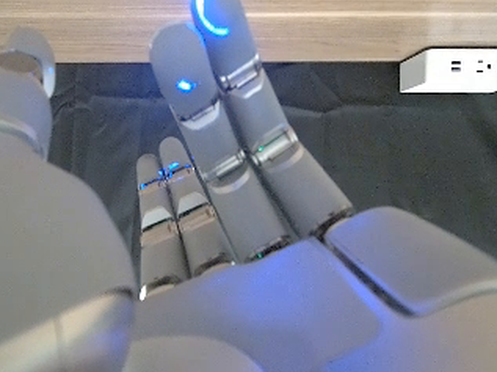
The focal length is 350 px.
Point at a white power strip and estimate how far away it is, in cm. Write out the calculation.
Pixel: (444, 69)
Edge pixels: (463, 49), (463, 91)
Size in pixels = 91 − 49 = 42 px
Physical size ≈ 5.8 cm
Depth = focal length × physical size ÷ size in pixels = 350 × 5.8 ÷ 42 = 48.3 cm
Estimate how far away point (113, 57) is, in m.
0.518
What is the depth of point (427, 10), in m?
0.364
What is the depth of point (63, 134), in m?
0.550
